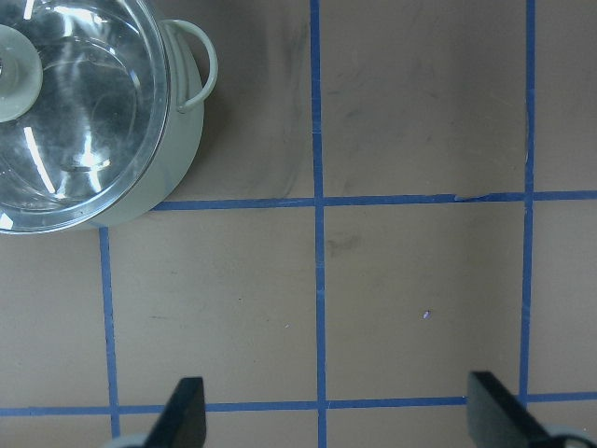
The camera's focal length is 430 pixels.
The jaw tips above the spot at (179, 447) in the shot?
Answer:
yes
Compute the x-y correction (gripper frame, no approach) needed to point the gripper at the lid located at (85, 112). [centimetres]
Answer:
left: 21.5cm; up: 14.0cm
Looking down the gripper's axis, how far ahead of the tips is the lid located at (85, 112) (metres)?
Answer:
0.259m
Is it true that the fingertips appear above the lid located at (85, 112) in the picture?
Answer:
no
